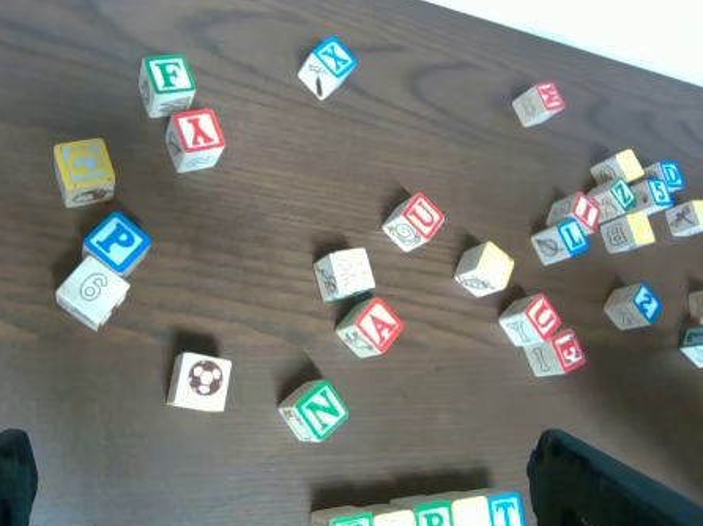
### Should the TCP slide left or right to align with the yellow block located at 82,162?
Easy: left.

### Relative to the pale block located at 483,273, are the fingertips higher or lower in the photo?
The fingertips are lower in the photo.

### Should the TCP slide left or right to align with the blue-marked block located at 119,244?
Easy: left.

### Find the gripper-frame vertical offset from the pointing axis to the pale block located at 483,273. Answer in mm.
Shift 102 mm down.

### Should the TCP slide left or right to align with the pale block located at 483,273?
Easy: right.

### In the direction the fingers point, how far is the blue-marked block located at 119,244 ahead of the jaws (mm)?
Around 213 mm to go.

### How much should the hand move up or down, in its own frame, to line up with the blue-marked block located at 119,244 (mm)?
Move 44 mm down.

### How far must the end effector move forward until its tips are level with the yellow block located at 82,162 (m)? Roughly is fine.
I'd say 0.24 m.

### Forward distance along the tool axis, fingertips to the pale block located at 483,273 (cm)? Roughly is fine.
30 cm.

